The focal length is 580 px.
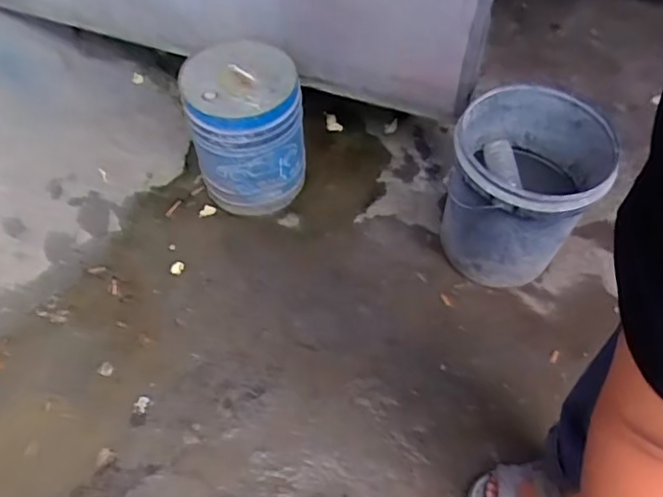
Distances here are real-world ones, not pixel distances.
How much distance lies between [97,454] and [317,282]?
59.1 centimetres

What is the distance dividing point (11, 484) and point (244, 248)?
703mm

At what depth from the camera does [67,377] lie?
124.8 cm

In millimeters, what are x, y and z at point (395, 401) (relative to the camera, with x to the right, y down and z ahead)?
(134, 322, 1210)

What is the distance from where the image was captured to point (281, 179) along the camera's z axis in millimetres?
1408

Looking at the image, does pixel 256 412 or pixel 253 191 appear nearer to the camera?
pixel 256 412

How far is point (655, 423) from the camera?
0.293m

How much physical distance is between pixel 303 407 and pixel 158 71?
1096 millimetres

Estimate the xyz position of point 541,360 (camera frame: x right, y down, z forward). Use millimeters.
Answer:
(465, 248, 1276)

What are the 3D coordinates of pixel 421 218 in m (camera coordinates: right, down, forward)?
(0.230, -0.077, 1.476)

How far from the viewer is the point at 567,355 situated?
125.9 cm

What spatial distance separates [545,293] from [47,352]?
1153 millimetres

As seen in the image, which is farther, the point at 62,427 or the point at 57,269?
the point at 57,269

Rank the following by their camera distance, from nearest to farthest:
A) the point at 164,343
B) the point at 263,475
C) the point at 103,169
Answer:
1. the point at 263,475
2. the point at 164,343
3. the point at 103,169

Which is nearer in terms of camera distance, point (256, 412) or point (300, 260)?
point (256, 412)

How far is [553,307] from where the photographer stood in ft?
4.493

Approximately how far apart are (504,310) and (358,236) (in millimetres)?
389

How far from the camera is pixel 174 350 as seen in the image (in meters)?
1.274

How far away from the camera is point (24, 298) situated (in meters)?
1.352

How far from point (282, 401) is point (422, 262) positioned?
483 millimetres

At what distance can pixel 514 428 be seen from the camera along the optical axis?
1178 mm

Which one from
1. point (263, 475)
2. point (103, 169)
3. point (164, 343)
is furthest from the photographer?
point (103, 169)

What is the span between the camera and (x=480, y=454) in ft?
3.794
